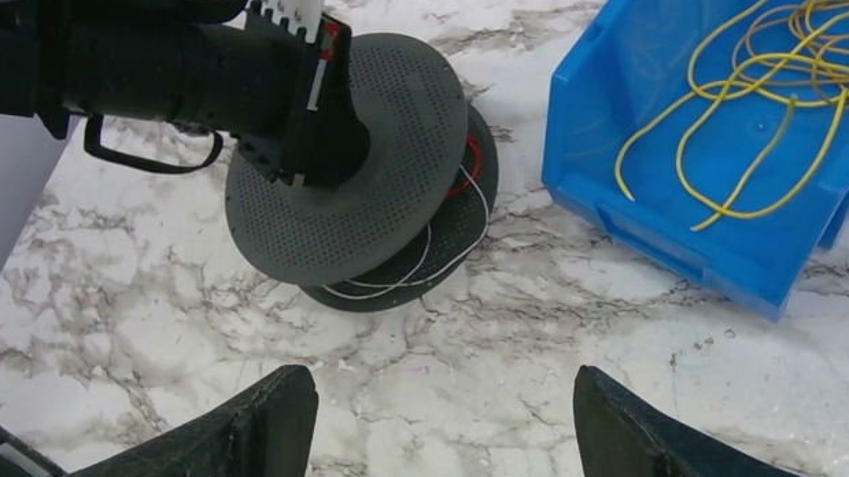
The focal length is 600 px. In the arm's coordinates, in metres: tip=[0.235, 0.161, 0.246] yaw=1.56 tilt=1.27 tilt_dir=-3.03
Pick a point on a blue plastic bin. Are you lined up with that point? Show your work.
Blue plastic bin: at (701, 252)
Spot straight below the gripper: (606, 469)
Offset right in the image: about 0.069 m
Offset up in the image: about 0.101 m
Image right, in the arm's axes = (cos(yaw), sin(yaw)) = (cos(1.56), sin(1.56)) = (0.011, 1.000)
Image up, in the arm's axes = (-sin(yaw), cos(yaw)) = (-1.000, 0.011)
Move = offset right * image right + offset up * image up = 0.069 * (0.011, 1.000) + 0.101 * (-1.000, 0.011) = (-0.100, 0.070) m
Goal = tip + move = (0.235, 0.161) + (-0.100, 0.070) = (0.135, 0.231) m
Length of the move = sqrt((-0.100)^2 + 0.070^2) = 0.122 m
Lined up (within 0.02 m)? 0.122 >= 0.02, so no
